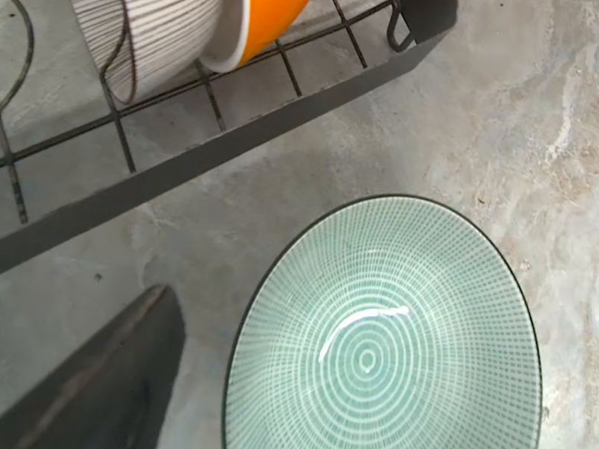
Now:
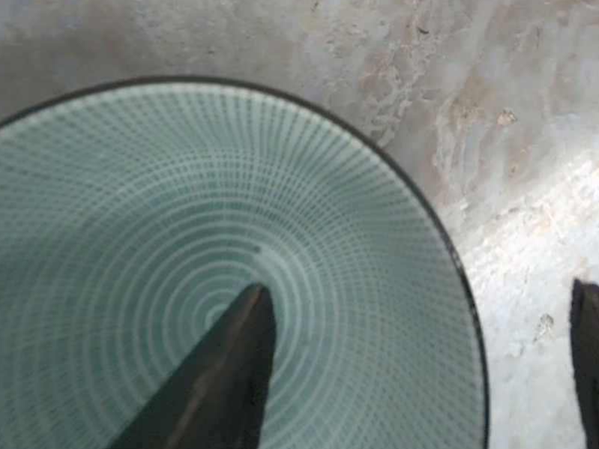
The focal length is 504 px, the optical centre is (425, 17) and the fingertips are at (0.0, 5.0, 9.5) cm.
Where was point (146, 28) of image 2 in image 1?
[334, 172]
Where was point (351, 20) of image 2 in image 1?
[443, 188]
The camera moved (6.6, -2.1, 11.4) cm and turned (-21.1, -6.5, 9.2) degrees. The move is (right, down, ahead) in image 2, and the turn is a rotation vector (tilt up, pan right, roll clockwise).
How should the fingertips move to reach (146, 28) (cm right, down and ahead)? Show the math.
Match in image 1: (334, 172)
Lens distortion: small
Corrected for the turn = (334, 172) rotated by (21.1, 6.5, -9.2) degrees = (405, -11)
Shift in x = 405 − 146 = 259 px
Pixels from centre = 405 − 425 = -20 px
Depth = (focal length × move right − pixels from centre × move ahead) ÷ shift = (504 × 6.6 − (-20) × 11.4) ÷ 259 = (3326.4 − (-228)) ÷ 259 = 3554.4 ÷ 259 = 13.7 cm
Right of the camera = (x − centre x) × depth ÷ focal length = (146 − 425) × 13.7 ÷ 504 = -7.6 cm
Down from the camera = (y − centre y) × depth ÷ focal length = (28 − 17) × 13.7 ÷ 504 = 0.3 cm
From the fingertips = (right, down, depth) − fingertips = (-7.6, 0.3, 13.7) − (0.0, 5.0, 9.5) = (-7.6, -4.7, 4.2) cm
Between the fingers? no
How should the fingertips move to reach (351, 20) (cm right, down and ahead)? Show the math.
Match in image 1: (443, 188)
Lens distortion: small
Corrected for the turn = (443, 188) rotated by (21.1, 6.5, -9.2) degrees = (510, -12)
Shift in x = 510 − 351 = 159 px
Pixels from centre = 510 − 425 = 85 px
Depth = (focal length × move right − pixels from centre × move ahead) ÷ shift = (504 × 6.6 − 85 × 11.4) ÷ 159 = (3326.4 − 969) ÷ 159 = 2357.4 ÷ 159 = 14.8 cm
Right of the camera = (x − centre x) × depth ÷ focal length = (351 − 425) × 14.8 ÷ 504 = -2.2 cm
Down from the camera = (y − centre y) × depth ÷ focal length = (20 − 17) × 14.8 ÷ 504 = 0.1 cm
From the fingertips = (right, down, depth) − fingertips = (-2.2, 0.1, 14.8) − (0.0, 5.0, 9.5) = (-2.2, -4.9, 5.3) cm
Between the fingers? no
